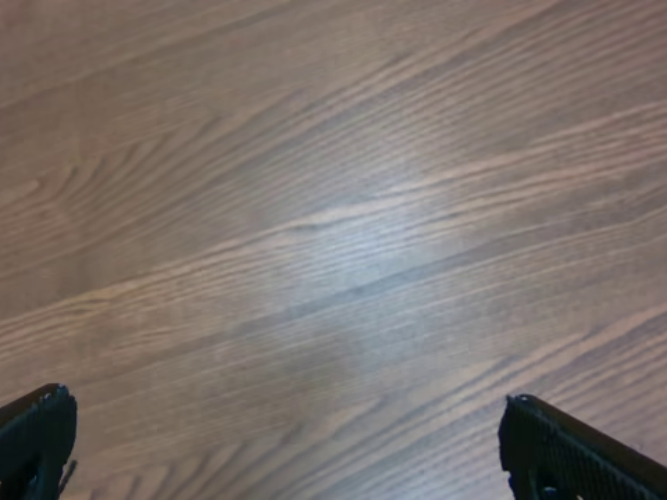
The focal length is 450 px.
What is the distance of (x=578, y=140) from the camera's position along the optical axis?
1.349ft

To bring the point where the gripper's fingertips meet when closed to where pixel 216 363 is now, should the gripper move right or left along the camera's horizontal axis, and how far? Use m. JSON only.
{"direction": "left", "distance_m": 0.090}

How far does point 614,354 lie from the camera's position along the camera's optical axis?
0.379 metres

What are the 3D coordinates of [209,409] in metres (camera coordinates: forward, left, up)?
(0.369, 0.105, -0.133)

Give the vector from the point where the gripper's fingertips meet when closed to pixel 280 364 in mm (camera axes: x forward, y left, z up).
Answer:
(282, 36, -62)

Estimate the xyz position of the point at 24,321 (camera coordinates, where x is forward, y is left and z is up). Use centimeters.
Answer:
(38.2, 28.0, -6.5)

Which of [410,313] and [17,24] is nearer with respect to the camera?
[410,313]

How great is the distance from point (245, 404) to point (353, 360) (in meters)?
0.097

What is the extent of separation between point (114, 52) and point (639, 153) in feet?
1.620

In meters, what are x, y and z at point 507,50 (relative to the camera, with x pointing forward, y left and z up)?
(0.428, -0.158, 0.183)

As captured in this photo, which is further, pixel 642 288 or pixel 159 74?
pixel 159 74

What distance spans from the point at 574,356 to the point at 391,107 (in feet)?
0.853

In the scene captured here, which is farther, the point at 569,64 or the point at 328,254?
the point at 569,64

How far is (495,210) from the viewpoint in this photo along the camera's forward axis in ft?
1.314

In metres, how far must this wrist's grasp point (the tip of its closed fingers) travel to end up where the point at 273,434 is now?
0.298

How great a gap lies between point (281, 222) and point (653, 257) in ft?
1.016

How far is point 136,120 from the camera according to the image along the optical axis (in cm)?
41.8

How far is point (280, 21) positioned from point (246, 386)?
1.127 feet

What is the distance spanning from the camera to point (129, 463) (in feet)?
1.185

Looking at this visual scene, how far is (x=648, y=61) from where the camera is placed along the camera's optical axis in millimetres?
424

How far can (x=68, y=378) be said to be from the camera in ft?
1.225

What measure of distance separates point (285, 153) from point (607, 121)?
11.16 inches

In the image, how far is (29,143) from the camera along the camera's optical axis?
41.3 centimetres

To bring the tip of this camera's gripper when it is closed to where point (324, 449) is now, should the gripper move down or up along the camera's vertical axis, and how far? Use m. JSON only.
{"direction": "down", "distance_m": 0.127}

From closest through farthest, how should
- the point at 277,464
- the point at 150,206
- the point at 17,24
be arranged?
1. the point at 277,464
2. the point at 150,206
3. the point at 17,24

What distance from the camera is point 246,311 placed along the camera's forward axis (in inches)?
15.13

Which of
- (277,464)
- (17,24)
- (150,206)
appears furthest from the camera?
(17,24)
